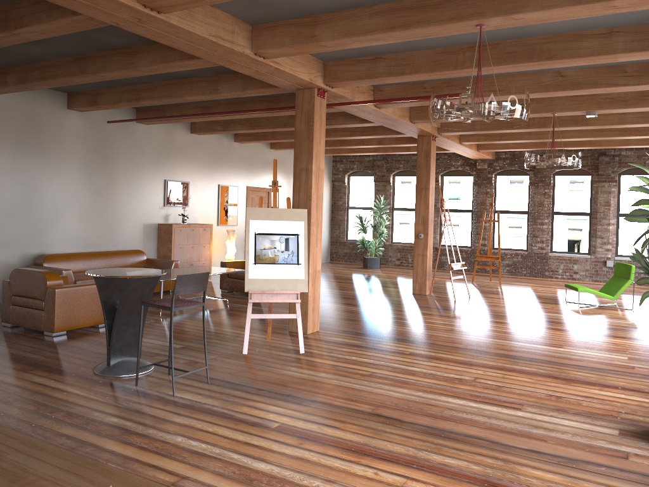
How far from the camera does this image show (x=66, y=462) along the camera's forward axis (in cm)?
213

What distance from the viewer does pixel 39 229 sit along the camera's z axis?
9035 millimetres

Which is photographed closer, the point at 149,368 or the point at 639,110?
the point at 149,368

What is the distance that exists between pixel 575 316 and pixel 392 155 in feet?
27.4

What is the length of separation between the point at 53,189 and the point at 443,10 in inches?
284

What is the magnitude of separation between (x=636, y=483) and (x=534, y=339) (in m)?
3.95

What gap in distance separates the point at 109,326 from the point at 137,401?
1020mm

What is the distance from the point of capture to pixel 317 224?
23.5 ft

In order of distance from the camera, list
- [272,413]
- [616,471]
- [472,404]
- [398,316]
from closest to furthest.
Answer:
1. [616,471]
2. [272,413]
3. [472,404]
4. [398,316]

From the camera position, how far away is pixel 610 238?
13.6 m

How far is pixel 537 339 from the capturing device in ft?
23.5

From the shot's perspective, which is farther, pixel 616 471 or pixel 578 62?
pixel 578 62

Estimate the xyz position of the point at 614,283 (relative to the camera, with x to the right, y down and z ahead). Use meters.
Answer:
(5.23, 1.19, 10.12)

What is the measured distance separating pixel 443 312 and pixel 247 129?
524cm

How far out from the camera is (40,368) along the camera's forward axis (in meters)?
5.23

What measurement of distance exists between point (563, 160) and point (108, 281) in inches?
247

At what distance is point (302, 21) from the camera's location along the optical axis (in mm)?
5362

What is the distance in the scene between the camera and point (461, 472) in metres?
3.37

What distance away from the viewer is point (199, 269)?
892cm

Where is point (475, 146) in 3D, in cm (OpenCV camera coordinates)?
(352, -167, 1314)

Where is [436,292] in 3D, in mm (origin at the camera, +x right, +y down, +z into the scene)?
(2278, 1508, 11371)

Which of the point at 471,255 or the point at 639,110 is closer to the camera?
the point at 639,110

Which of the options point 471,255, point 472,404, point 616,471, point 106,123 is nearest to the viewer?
point 616,471
